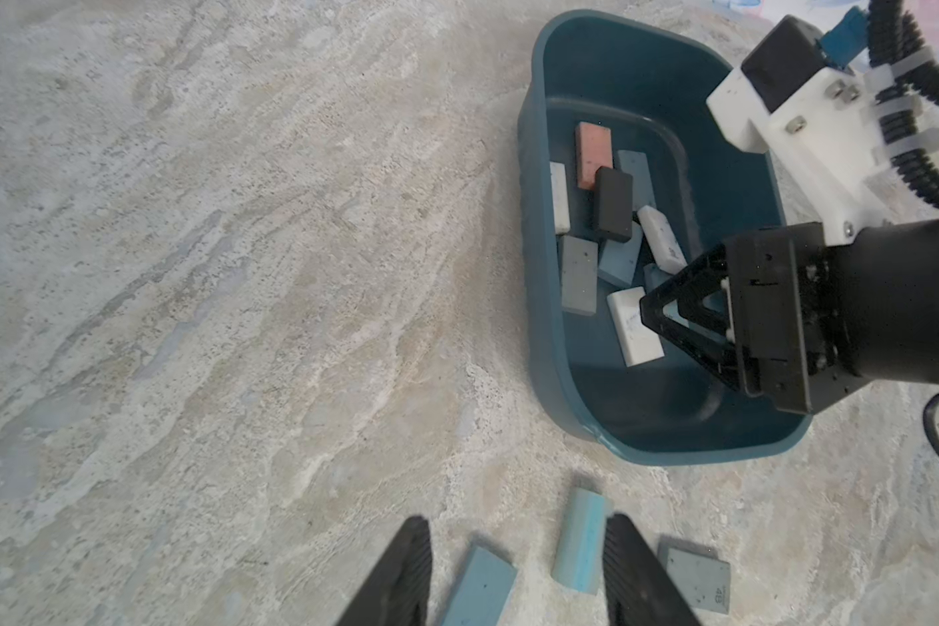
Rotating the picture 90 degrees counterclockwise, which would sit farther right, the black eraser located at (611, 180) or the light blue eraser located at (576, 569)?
the light blue eraser
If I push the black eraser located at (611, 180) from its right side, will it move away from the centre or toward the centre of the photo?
toward the centre
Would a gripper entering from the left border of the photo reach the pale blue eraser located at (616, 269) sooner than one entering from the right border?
no
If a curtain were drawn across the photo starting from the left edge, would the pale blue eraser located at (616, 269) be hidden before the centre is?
no
